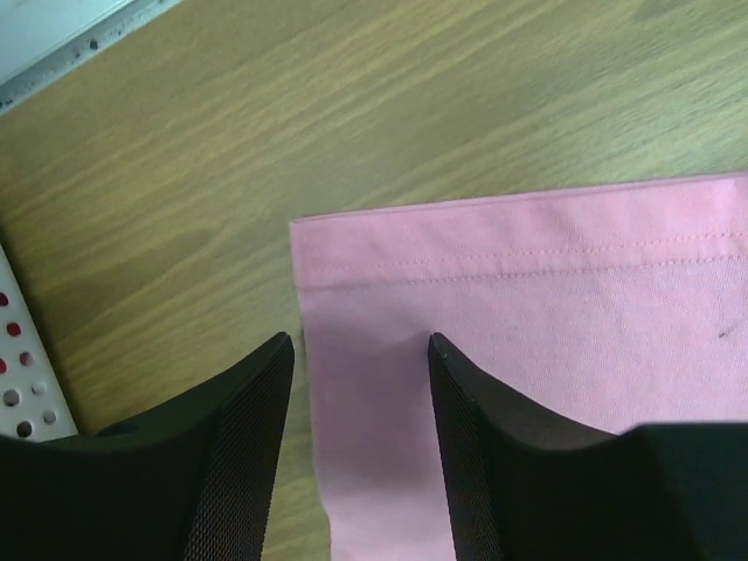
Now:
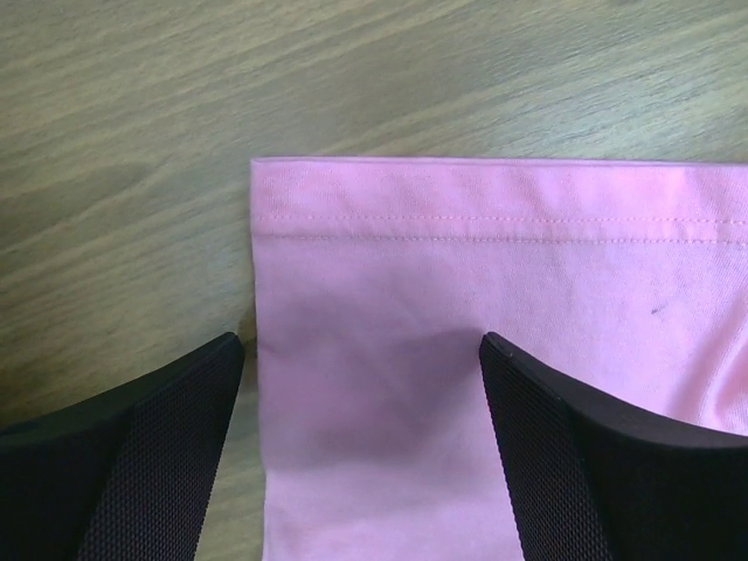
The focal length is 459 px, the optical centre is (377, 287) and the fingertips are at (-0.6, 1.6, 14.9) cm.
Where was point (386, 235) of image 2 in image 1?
[420, 279]
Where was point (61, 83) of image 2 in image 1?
[140, 169]
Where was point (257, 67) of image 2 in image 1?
[298, 132]
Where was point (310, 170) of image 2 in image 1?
[342, 225]
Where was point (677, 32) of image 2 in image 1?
[715, 34]
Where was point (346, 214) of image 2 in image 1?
[380, 262]
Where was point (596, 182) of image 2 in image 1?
[633, 206]
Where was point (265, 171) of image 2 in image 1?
[302, 230]
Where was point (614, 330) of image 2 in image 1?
[676, 358]
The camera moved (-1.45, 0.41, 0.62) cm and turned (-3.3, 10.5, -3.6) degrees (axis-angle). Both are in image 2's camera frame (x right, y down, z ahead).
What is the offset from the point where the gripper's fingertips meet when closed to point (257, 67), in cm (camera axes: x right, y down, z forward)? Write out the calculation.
In image 1: (298, 132)
Lens distortion: small
Corrected for the turn = (298, 132) rotated by (3.3, -10.5, 3.6) degrees = (216, 86)
Shift in x = 216 - 257 = -41 px
Pixels from centre = 216 - 377 = -161 px
Depth = (focal length * move right - pixels from centre * move ahead) / shift = (459 * (-1.45) - (-161) * 0.62) / (-41) = (-665.55 - (-99.82)) / (-41) = -565.73 / (-41) = 13.8 cm
Right of the camera = (x - centre x) * depth / focal length = (257 - 377) * 13.8 / 459 = -3.6 cm
Down from the camera = (y - centre y) * depth / focal length = (67 - 287) * 13.8 / 459 = -6.6 cm
Offset = (right, down, depth) - fingertips = (-3.6, -6.6, 13.8) - (-0.6, 1.6, 14.9) = (-3.0, -8.2, -1.1) cm
Is that point where the fingertips would close? no
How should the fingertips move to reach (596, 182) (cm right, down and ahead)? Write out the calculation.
In image 1: (633, 206)
Lens distortion: small
Corrected for the turn = (633, 206) rotated by (3.3, -10.5, 3.6) degrees = (539, 199)
Shift in x = 539 - 596 = -57 px
Pixels from centre = 539 - 377 = 162 px
Depth = (focal length * move right - pixels from centre * move ahead) / shift = (459 * (-1.45) - 162 * 0.62) / (-57) = (-665.55 - 100.44) / (-57) = -765.99 / (-57) = 13.4 cm
Right of the camera = (x - centre x) * depth / focal length = (596 - 377) * 13.4 / 459 = 6.4 cm
Down from the camera = (y - centre y) * depth / focal length = (182 - 287) * 13.4 / 459 = -3.1 cm
Offset = (right, down, depth) - fingertips = (6.4, -3.1, 13.4) - (-0.6, 1.6, 14.9) = (7.0, -4.7, -1.5) cm
Is that point where the fingertips would close? no
